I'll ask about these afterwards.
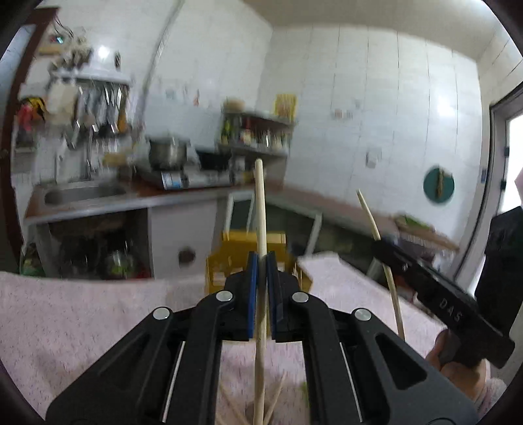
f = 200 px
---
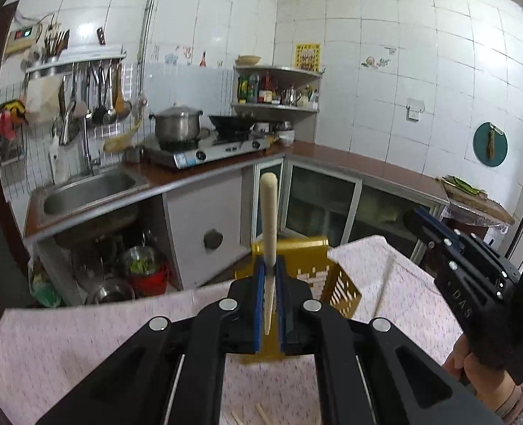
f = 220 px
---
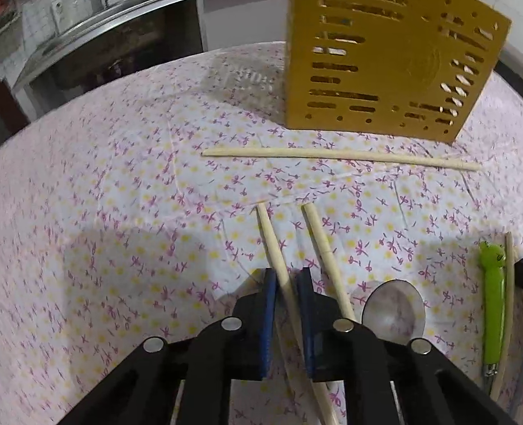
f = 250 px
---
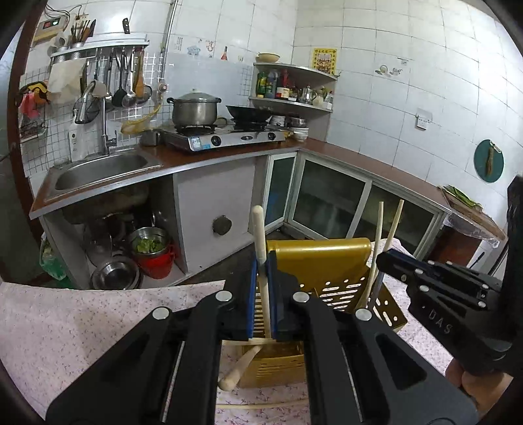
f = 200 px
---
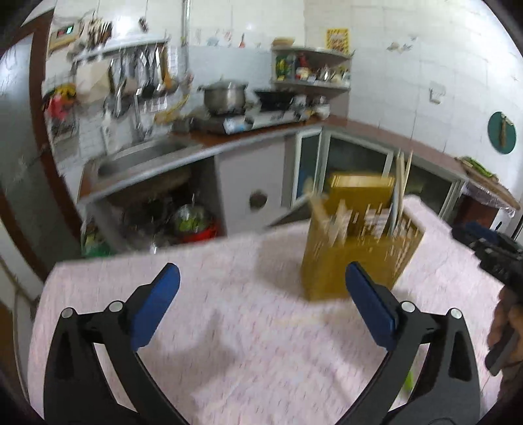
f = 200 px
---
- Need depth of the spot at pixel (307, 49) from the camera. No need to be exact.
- About 49 inches from the camera.
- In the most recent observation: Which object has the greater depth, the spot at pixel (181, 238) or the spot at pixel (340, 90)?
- Farther: the spot at pixel (340, 90)
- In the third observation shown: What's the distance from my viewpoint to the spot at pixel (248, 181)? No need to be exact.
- The spot at pixel (248, 181) sits about 6 inches away.
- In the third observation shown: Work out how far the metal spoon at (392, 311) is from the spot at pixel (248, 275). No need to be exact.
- Roughly 3 inches in a straight line.
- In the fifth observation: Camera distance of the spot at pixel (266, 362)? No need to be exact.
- The camera is 8 inches from the spot at pixel (266, 362).
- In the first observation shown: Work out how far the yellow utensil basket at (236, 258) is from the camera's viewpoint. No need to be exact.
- It's roughly 12 inches from the lens.
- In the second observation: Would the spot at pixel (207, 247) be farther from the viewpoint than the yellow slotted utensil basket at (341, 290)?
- yes
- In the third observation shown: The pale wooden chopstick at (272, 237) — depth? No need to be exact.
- I'd say 5 inches.
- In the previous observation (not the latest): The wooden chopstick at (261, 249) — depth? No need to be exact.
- Maybe 4 inches.
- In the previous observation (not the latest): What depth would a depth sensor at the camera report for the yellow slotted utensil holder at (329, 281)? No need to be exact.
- Its depth is about 7 inches.
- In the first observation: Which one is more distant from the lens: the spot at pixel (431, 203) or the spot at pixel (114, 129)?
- The spot at pixel (431, 203) is deeper.
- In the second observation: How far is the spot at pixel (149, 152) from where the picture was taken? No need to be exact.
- Estimated at 42 inches.
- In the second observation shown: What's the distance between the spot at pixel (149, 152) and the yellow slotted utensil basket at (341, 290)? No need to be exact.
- Somewhere around 45 inches.
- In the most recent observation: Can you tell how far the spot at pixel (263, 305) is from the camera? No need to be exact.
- Estimated at 10 inches.
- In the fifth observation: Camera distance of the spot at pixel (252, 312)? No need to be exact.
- 10 inches.
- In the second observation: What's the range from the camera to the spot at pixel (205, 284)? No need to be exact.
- Close to 52 inches.
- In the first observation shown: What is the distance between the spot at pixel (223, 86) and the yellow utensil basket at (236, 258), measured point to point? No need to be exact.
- I'd say 73 inches.
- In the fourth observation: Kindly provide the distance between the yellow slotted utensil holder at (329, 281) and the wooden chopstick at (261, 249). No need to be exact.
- Just about 5 inches.
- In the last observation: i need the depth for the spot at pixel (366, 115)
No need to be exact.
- 61 inches.
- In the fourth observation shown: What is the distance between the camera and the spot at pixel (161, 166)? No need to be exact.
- 28 inches from the camera.
